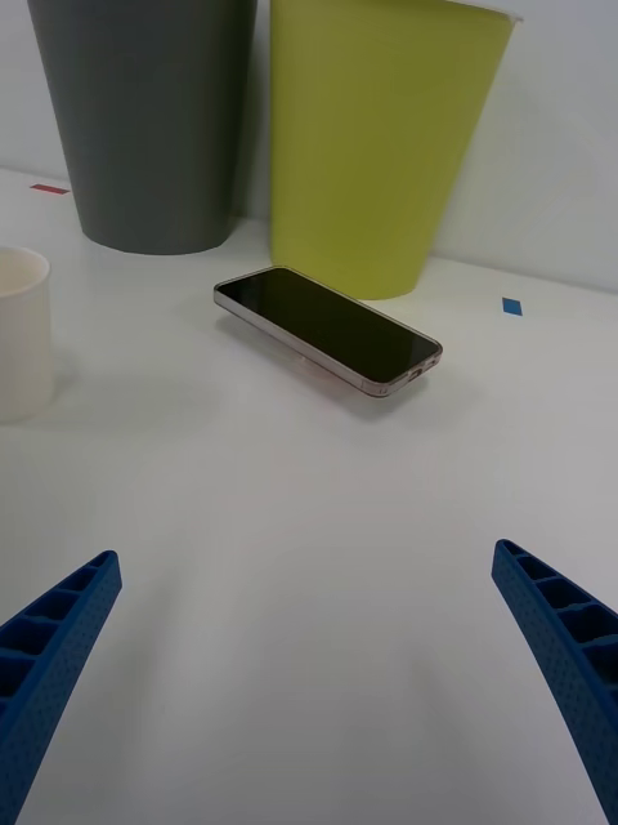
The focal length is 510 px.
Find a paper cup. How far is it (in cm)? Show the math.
Pixel: (19, 337)
Opposite edges: (27, 249), (27, 418)
Size in the image = 418 - 249 = 169 px
True size ≈ 9.8 cm
Depth = focal length × true size / size in the image = 510 × 9.8 / 169 = 29.6 cm
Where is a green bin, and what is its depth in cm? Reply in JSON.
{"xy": [380, 142], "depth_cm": 39.0}
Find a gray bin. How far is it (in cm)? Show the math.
Pixel: (147, 116)
Opposite edges: (57, 127), (241, 127)
Size in the image = 241 - 57 = 184 px
True size ≈ 16.5 cm
Depth = focal length × true size / size in the image = 510 × 16.5 / 184 = 45.7 cm
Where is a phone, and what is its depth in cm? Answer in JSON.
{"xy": [328, 328], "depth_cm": 35.0}
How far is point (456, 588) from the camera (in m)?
0.24
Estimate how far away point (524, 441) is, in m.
0.34
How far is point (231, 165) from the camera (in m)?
0.50
